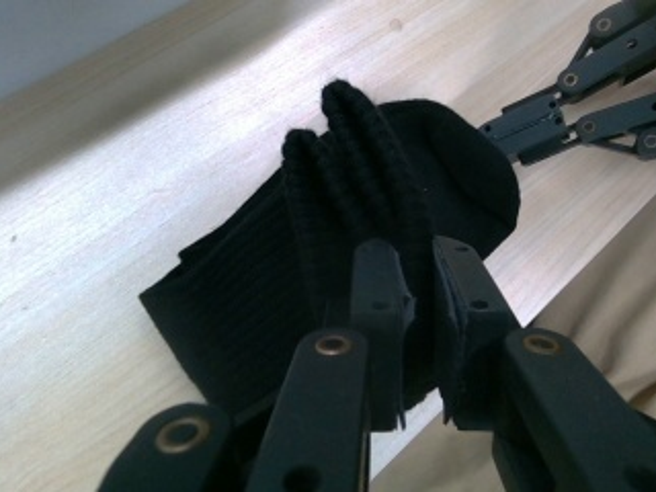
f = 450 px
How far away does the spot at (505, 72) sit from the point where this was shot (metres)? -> 0.212
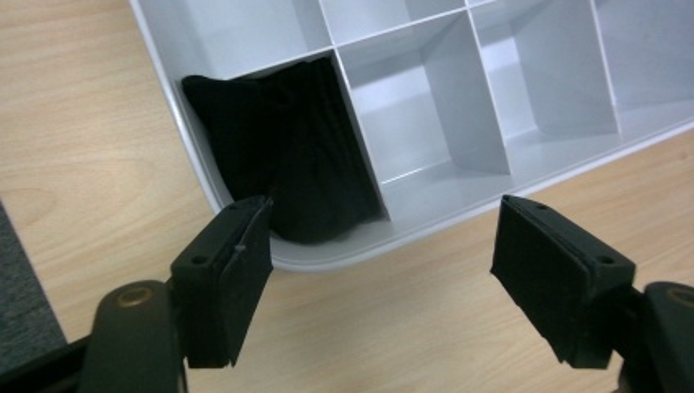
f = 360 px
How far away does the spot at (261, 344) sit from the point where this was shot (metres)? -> 0.204
